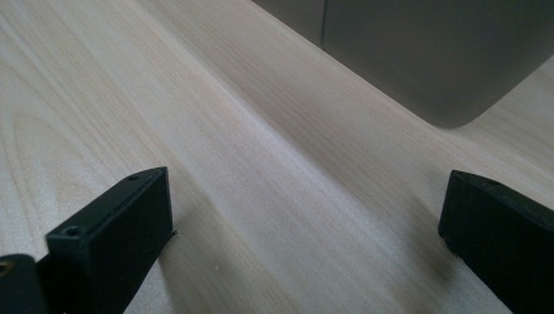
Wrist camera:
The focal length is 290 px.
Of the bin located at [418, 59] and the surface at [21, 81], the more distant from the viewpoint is the surface at [21, 81].
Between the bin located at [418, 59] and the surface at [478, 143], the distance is 1.7 inches.
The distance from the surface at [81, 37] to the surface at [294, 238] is 5.6 inches.
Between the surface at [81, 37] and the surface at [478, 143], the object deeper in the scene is the surface at [81, 37].
